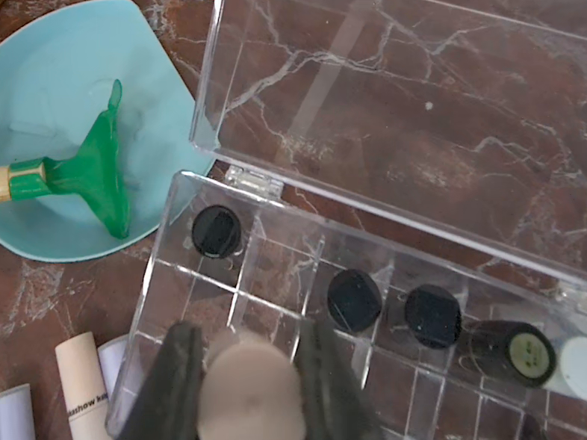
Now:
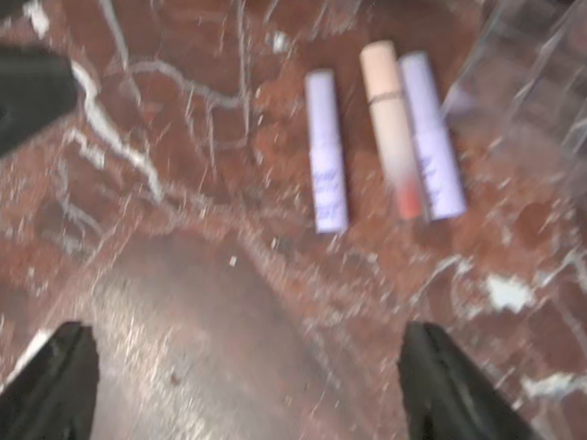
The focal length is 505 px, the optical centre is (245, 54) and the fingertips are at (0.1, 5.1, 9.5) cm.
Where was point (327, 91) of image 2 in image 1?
[19, 415]
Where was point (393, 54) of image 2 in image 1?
[91, 348]
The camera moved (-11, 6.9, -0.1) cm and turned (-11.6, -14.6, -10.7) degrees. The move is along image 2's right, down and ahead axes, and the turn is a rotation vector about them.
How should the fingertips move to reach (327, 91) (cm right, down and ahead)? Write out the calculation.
Match in image 1: (19, 415)
Lens distortion: small
Corrected for the turn = (19, 415) rotated by (11.6, 14.6, 10.7) degrees = (132, 230)
Parallax in x = 132 - 327 = -195 px
Pixels from centre = 132 - 245 = -113 px
Depth = (focal length * move right - pixels from centre * move ahead) / parallax = (505 * (-11) - (-113) * (-0.1)) / (-195) = (-5555 - 11.3) / (-195) = -5566.3 / (-195) = 28.5 cm
Right of the camera = (x - centre x) * depth / focal length = (327 - 245) * 28.5 / 505 = 4.6 cm
Down from the camera = (y - centre y) * depth / focal length = (91 - 54) * 28.5 / 505 = 2.1 cm
From the fingertips = (right, down, depth) - fingertips = (4.6, 2.1, 28.5) - (0.1, 5.1, 9.5) = (4.5, -3.0, 19.0) cm
Between the fingers? no
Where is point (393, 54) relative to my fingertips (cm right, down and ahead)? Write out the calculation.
Match in image 1: (91, 348)
Lens distortion: small
Corrected for the turn = (91, 348) rotated by (11.6, 14.6, 10.7) degrees = (195, 196)
Parallax in x = 195 - 393 = -198 px
Pixels from centre = 195 - 245 = -50 px
Depth = (focal length * move right - pixels from centre * move ahead) / parallax = (505 * (-11) - (-50) * (-0.1)) / (-198) = (-5555 - 5) / (-198) = -5560 / (-198) = 28.1 cm
Right of the camera = (x - centre x) * depth / focal length = (393 - 245) * 28.1 / 505 = 8.2 cm
Down from the camera = (y - centre y) * depth / focal length = (54 - 54) * 28.1 / 505 = 0.0 cm
From the fingertips = (right, down, depth) - fingertips = (8.2, 0.0, 28.1) - (0.1, 5.1, 9.5) = (8.1, -5.1, 18.6) cm
Between the fingers? no
